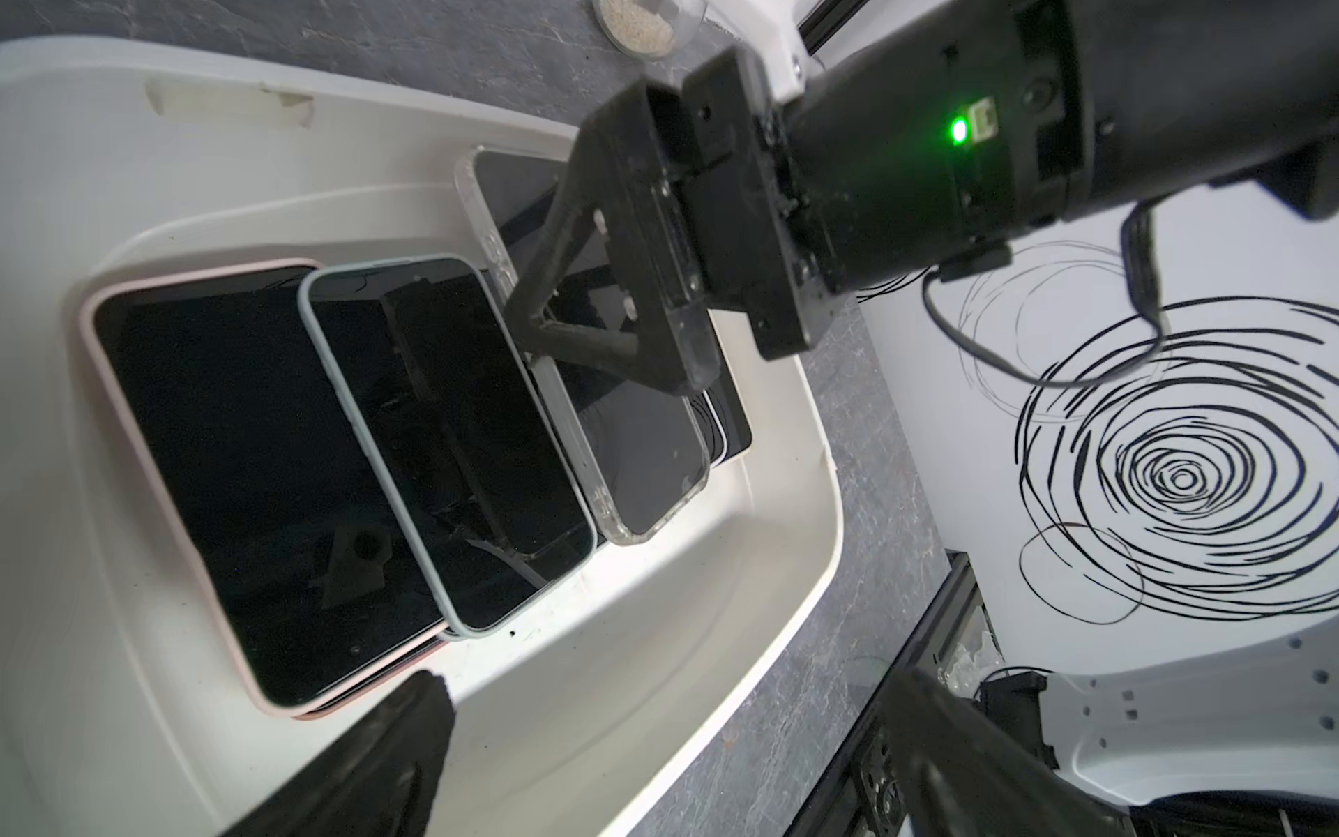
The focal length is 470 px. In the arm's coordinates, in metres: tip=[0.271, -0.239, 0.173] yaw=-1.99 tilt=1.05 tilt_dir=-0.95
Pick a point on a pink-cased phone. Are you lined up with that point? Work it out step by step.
Pink-cased phone: pixel (420, 643)
Spot straight below the gripper: (429, 652)
Offset right in the image ≈ -0.011 m
Offset up in the image ≈ 0.004 m
Image right, in the arm's axes = (cos(yaw), sin(yaw)) = (cos(-1.99), sin(-1.99)) = (-0.407, -0.913)
Image up, in the arm's axes = (-sin(yaw), cos(yaw)) = (0.913, -0.407)
Move = offset right × image right + offset up × image up = -0.011 × (-0.407, -0.913) + 0.004 × (0.913, -0.407) = (0.008, 0.008) m
Goal = tip + move = (0.271, -0.239) + (0.008, 0.008) = (0.279, -0.231) m
Distance to move = √(0.008² + 0.008²) = 0.011 m
Lined up (within 0.02 m)? 0.011 < 0.02, so yes
